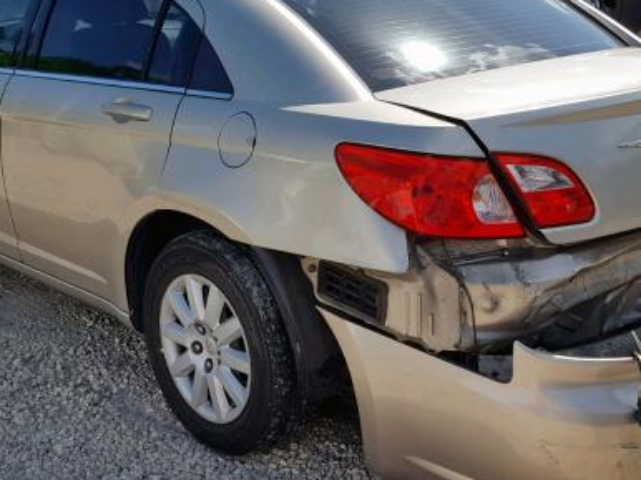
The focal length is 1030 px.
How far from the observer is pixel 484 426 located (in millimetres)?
2704

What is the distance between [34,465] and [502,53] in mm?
2043

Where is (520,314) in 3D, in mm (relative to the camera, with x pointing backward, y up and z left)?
(-2704, -195, -524)

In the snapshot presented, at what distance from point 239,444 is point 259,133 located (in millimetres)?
1010

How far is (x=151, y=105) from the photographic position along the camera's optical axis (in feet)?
11.2

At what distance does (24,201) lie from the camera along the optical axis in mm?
4054

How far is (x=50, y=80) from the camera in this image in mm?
3866

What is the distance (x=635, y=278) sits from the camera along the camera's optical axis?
2.91 metres

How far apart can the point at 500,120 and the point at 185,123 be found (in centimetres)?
106

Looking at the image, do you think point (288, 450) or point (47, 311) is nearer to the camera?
point (288, 450)

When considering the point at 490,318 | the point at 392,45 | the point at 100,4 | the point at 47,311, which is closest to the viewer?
the point at 490,318

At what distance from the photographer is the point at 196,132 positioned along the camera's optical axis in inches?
127

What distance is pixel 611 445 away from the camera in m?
2.65

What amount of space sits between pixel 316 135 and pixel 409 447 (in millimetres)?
911

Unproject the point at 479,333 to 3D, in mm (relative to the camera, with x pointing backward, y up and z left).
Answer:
(-2701, -243, -414)

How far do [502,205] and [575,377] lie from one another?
1.57 ft

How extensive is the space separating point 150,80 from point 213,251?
2.31 feet

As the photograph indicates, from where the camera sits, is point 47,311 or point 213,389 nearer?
point 213,389

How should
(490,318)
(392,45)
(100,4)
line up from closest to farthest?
(490,318)
(392,45)
(100,4)

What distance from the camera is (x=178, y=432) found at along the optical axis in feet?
11.7

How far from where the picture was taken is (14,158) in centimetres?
403

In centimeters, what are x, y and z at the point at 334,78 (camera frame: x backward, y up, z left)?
(-301, 47, -4)

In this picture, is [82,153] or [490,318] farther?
[82,153]
